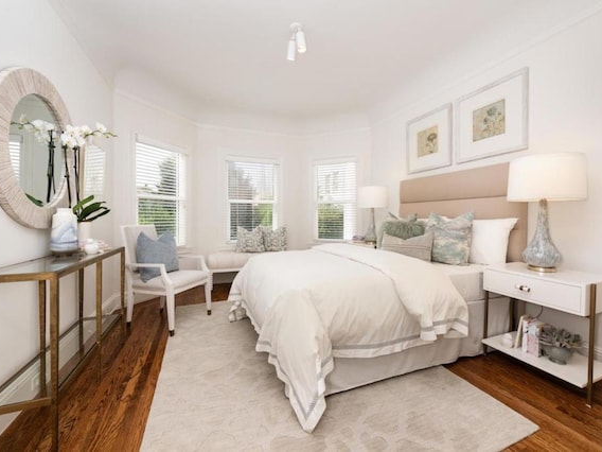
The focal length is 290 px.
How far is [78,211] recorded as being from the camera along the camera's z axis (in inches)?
82.1

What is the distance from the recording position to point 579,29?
2079 mm

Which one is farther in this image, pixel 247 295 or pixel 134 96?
pixel 134 96

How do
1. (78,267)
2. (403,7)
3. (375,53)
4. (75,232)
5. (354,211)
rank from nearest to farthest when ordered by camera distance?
1. (78,267)
2. (75,232)
3. (403,7)
4. (375,53)
5. (354,211)

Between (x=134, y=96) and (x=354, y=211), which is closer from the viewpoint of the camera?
(x=134, y=96)

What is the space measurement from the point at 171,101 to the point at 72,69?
1611 mm

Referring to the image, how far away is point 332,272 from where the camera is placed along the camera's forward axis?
1.91 m

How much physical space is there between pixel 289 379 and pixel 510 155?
267 centimetres

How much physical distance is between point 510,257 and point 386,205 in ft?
5.69

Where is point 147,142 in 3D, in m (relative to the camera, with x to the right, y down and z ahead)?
(-1.94, -1.05, 3.67)

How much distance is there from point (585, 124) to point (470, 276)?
4.52ft

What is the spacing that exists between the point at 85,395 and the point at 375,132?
447 cm

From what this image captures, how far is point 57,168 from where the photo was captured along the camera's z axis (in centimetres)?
207

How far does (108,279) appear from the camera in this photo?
3112mm

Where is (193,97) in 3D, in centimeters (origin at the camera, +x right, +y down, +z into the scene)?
(-153, -183, 410)

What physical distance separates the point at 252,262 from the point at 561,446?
2.25 meters

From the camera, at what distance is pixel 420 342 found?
6.08 ft

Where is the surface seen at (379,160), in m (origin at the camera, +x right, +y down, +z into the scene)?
(1.23, -1.01, 4.42)

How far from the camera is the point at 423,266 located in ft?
6.56

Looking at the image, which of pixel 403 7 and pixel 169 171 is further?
pixel 169 171

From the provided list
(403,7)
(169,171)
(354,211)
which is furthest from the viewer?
(354,211)

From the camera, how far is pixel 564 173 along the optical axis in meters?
1.80

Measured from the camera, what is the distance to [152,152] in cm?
379
